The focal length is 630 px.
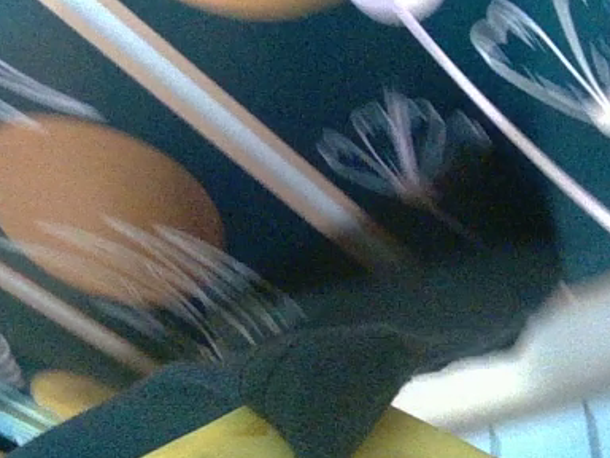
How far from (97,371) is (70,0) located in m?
0.488

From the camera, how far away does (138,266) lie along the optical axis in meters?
0.598

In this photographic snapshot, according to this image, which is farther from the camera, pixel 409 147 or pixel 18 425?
pixel 18 425

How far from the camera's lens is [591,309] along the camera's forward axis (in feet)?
1.711

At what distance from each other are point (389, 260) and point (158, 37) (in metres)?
0.255

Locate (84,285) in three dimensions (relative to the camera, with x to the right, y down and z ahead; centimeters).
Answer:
(-22.3, 5.7, 63.7)

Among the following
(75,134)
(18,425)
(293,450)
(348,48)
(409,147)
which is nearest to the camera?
(293,450)

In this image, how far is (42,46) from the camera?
0.436 meters

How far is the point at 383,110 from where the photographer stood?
0.423 m

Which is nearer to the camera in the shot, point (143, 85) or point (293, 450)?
point (293, 450)

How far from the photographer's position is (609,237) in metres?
0.465

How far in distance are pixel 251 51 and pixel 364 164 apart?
11.7 centimetres

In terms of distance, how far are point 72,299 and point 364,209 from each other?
349 mm

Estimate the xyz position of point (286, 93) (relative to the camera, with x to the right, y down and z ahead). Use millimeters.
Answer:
(-13, -93, 427)

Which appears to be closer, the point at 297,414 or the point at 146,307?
the point at 297,414

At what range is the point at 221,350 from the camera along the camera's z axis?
67.6 centimetres

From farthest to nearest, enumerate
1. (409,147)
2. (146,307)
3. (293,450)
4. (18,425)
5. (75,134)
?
(18,425) > (146,307) > (75,134) > (409,147) > (293,450)

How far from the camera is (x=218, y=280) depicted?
591 millimetres

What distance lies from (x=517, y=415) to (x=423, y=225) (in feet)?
0.830

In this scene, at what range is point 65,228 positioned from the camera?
57.7 cm

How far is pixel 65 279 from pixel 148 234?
0.134 metres

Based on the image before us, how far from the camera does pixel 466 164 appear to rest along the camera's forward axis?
1.450 ft

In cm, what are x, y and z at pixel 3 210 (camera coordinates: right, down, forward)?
(-28.0, -1.7, 57.7)
